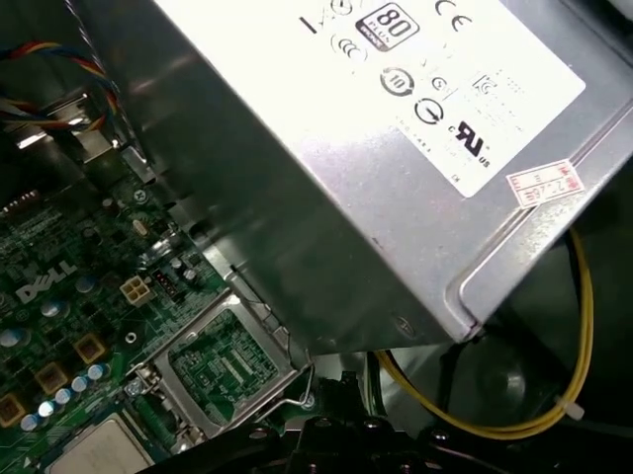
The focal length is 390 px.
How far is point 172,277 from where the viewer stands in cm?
19.2

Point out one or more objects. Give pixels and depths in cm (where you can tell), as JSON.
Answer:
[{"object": "white label", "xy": [435, 123], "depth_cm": 7.2}, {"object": "white tie", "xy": [568, 407]}, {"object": "yellow cable", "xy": [586, 325]}, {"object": "pale silvery-grey square cpu", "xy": [94, 448], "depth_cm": 15.9}, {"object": "green motherboard", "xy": [60, 325], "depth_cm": 17.7}]

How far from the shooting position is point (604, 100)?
81 millimetres

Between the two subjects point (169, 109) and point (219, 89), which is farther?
point (169, 109)

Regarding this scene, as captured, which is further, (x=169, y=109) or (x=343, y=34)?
(x=169, y=109)

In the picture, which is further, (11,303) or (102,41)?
(11,303)

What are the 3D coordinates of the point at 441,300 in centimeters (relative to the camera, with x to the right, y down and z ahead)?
(2.0, 0.9, 6.2)

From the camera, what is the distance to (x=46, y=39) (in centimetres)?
13.4

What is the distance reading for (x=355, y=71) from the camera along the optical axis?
0.237 feet

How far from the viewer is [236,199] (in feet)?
0.37

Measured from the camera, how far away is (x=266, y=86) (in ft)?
0.23

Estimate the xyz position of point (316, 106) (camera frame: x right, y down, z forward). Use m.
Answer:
(0.000, -0.024, 0.069)

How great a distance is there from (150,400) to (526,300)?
0.619 feet

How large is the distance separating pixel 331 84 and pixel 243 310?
14.0 centimetres

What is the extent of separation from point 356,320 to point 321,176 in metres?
0.04

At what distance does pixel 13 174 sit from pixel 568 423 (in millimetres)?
268

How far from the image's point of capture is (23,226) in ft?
0.61

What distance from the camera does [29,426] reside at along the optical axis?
157 millimetres
